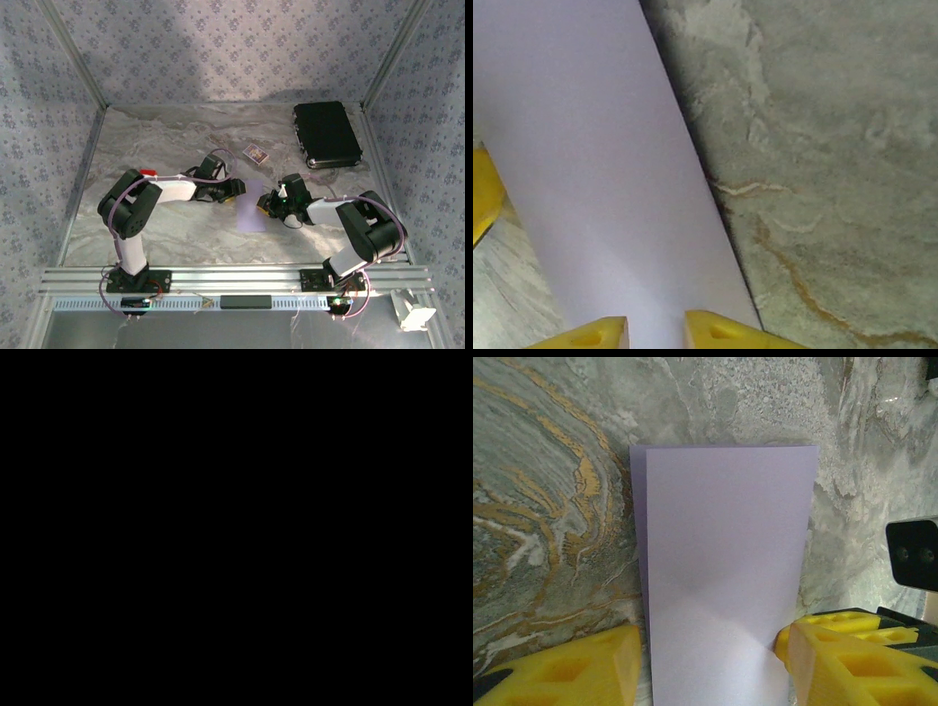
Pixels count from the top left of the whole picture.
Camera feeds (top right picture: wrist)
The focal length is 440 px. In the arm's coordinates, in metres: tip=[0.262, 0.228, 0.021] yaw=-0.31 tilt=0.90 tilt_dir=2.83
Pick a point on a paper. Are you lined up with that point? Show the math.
Paper: at (573, 123)
Spot straight below the gripper: (678, 321)
Offset right in the image ≈ -0.032 m
Offset up in the image ≈ 0.038 m
Image right, in the arm's axes = (cos(yaw), sin(yaw)) = (cos(-0.31), sin(-0.31)) = (0.952, -0.305)
Image up, in the arm's axes = (-sin(yaw), cos(yaw)) = (0.305, 0.952)
Move = offset right * image right + offset up * image up = -0.032 * (0.952, -0.305) + 0.038 * (0.305, 0.952) = (-0.019, 0.046) m
Target = tip + move = (0.262, 0.228) + (-0.019, 0.046) = (0.243, 0.274) m
Distance to move = sqrt((-0.019)^2 + 0.046^2) = 0.050 m
Lined up (within 0.02 m)? 0.050 >= 0.02, so no
